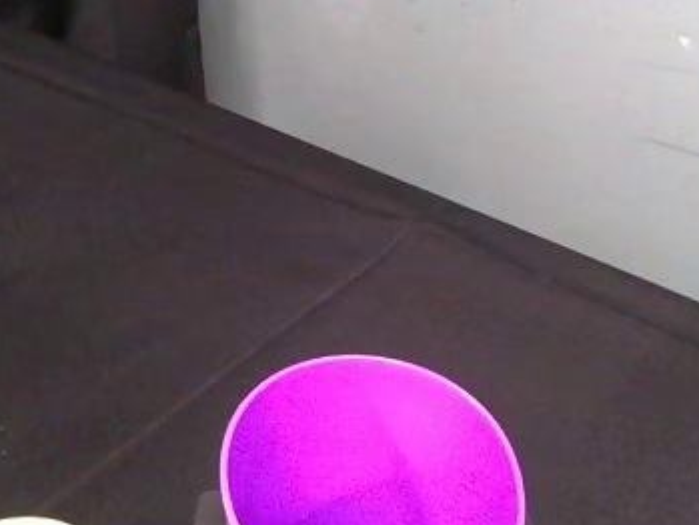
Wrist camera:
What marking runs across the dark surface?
A thin, lighter line or crease runs diagonally across it.

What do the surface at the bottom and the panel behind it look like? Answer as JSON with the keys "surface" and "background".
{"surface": "dark, nearly black", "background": "plain light grey panel"}

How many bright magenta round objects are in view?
Just one

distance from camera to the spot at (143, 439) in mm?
351 millimetres

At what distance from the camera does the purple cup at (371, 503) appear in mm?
185 millimetres

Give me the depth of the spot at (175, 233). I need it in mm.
486 millimetres

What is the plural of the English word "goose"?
Geese

